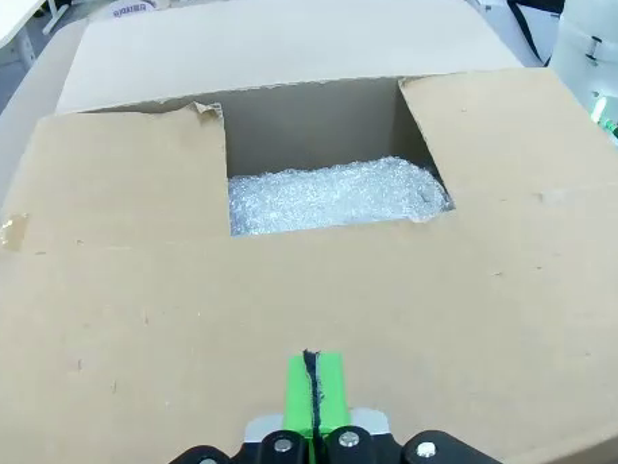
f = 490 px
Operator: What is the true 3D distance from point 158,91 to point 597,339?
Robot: 28.2cm
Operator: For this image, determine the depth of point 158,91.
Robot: 29.6cm
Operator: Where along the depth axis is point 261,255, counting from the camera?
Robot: 20.6cm
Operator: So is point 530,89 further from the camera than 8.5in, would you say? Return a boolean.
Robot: True
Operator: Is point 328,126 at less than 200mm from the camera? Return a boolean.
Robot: False
